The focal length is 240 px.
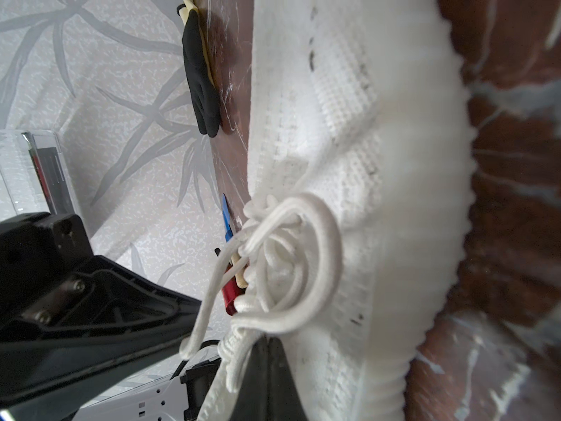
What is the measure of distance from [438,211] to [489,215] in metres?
0.015

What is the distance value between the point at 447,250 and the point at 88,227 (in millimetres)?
720

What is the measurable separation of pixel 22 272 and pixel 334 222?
0.473 ft

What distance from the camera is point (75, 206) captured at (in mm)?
532

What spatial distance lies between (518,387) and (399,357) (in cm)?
2.9

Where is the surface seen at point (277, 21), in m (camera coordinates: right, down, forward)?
(-0.002, -0.067, 0.090)

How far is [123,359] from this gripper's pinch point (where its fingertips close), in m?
0.060

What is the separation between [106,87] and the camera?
0.510 m

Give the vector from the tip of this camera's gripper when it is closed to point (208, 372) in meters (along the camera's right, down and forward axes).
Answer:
(-0.119, 0.212, 0.310)

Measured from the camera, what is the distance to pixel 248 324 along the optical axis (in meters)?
0.096

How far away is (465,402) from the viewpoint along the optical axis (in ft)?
0.274

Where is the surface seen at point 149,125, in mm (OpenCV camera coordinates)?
(-323, -195, 560)

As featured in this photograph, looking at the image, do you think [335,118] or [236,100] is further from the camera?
[236,100]

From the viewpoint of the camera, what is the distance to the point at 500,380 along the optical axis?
2.84 inches

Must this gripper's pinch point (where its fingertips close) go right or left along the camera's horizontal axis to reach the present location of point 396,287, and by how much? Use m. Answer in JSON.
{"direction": "right", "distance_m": 0.042}

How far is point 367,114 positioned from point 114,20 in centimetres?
67.5

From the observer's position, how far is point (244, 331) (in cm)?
9.9

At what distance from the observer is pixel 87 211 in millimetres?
550

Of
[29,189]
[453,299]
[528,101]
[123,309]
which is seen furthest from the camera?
[29,189]

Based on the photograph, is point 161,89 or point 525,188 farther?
point 161,89

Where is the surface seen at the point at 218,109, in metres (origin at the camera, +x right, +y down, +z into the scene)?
(-0.097, -0.145, 0.359)

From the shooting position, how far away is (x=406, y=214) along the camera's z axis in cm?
6.5

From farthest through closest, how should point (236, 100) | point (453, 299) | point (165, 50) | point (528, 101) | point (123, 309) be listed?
point (165, 50) → point (236, 100) → point (123, 309) → point (453, 299) → point (528, 101)

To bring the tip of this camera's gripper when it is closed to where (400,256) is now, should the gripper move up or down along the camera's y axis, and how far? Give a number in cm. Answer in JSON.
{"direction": "up", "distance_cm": 3.9}

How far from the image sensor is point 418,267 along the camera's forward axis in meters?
0.069

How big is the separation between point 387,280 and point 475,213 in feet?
0.096

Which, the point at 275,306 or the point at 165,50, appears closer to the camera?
the point at 275,306
